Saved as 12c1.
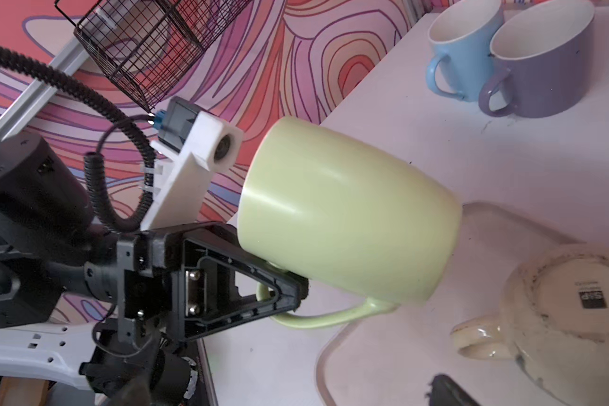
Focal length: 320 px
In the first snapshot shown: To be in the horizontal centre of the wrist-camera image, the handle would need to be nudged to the left.
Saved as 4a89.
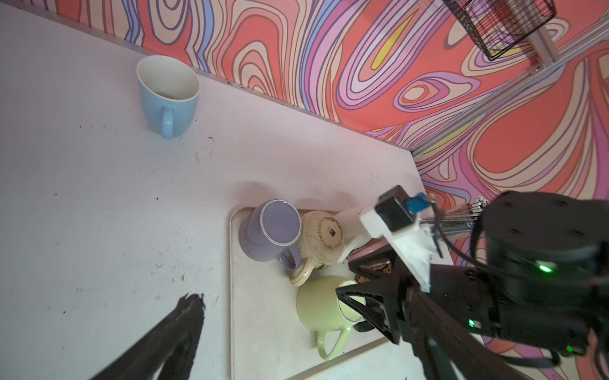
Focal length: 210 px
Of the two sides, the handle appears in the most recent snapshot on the left.
